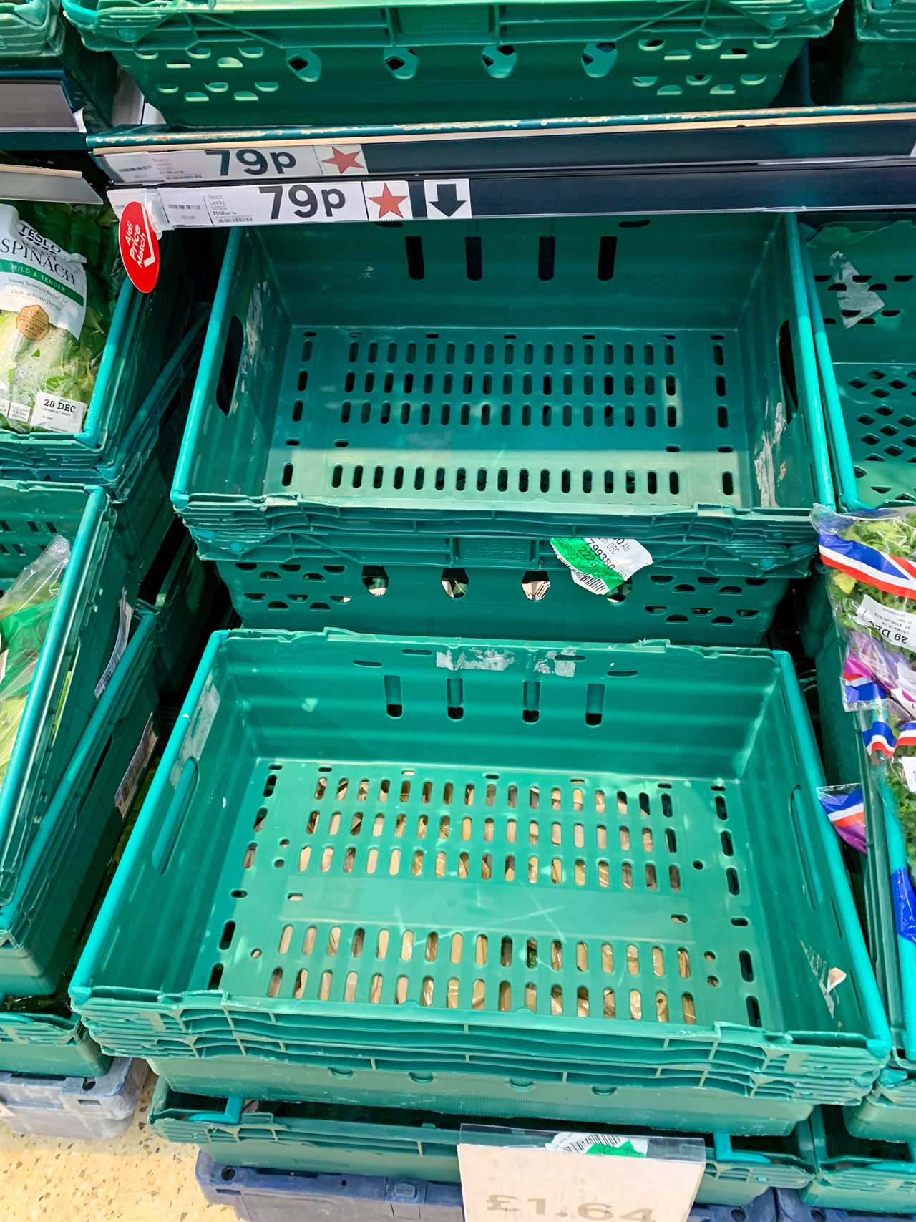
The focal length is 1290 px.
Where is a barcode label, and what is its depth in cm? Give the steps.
Pixel: (119, 642)
Opposite edges: (96, 699), (126, 590)
Size in the image = √((126 - 96)² + (699 - 590)²) = 113 px
True size ≈ 10.2 cm
Distance = focal length × true size / size in the image = 1290 × 10.2 / 113 = 116.4 cm
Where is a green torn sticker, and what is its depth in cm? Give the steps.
Pixel: (601, 561)
Opposite edges: (558, 558), (650, 563)
Size in the image = √((650 - 558)² + (563 - 558)²) = 92 px
True size ≈ 7.4 cm
Distance = focal length × true size / size in the image = 1290 × 7.4 / 92 = 103.8 cm
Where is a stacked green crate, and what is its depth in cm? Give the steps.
Pixel: (486, 888)
Opposite edges: (120, 869), (853, 912)
Size in the image = √((853 - 120)² + (912 - 869)²) = 734 px
True size ≈ 62.1 cm
Distance = focal length × true size / size in the image = 1290 × 62.1 / 734 = 109.1 cm
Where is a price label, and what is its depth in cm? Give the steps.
Pixel: (235, 164)
Opposite edges: (103, 167), (364, 159)
Size in the image = √((364 - 103)² + (167 - 159)²) = 261 px
True size ≈ 20.1 cm
Distance = focal length × true size / size in the image = 1290 × 20.1 / 261 = 99.3 cm
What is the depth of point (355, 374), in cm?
130.4
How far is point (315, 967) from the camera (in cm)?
106.6
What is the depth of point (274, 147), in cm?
97.9
